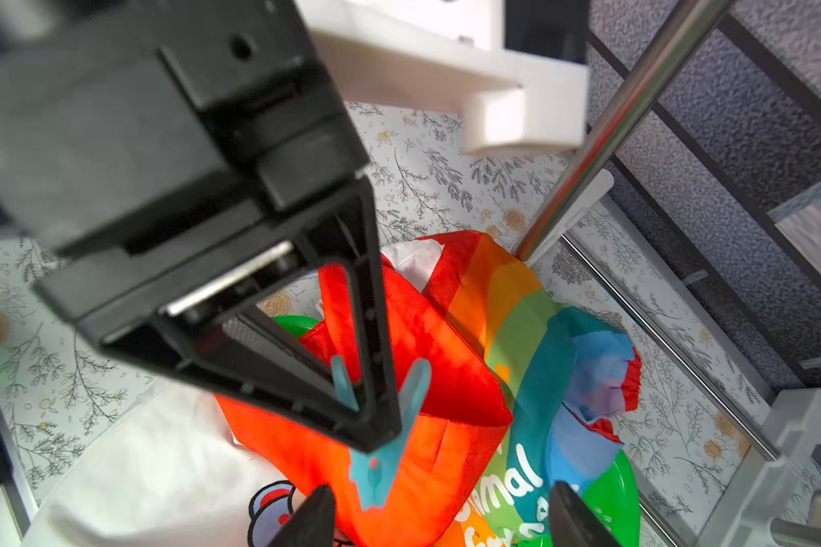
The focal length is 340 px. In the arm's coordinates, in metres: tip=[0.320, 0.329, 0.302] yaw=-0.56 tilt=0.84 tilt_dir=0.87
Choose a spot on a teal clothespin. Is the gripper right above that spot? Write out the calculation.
Teal clothespin: pixel (373, 473)
Spot straight below the gripper: (396, 460)
Offset right in the image ≈ -0.019 m
Offset up in the image ≈ 0.004 m
Image right, in the arm's axes = (cos(yaw), sin(yaw)) = (cos(-0.56), sin(-0.56)) = (0.847, -0.531)
Image up, in the arm's axes = (-sin(yaw), cos(yaw)) = (0.531, 0.847)
Move = offset right × image right + offset up × image up = -0.019 × (0.847, -0.531) + 0.004 × (0.531, 0.847) = (-0.014, 0.013) m
Target = tip + move = (0.320, 0.329) + (-0.014, 0.013) = (0.306, 0.342) m
Distance to move = √((-0.014)² + 0.013²) = 0.019 m
Lined up (within 0.02 m)? 0.019 < 0.02, so yes
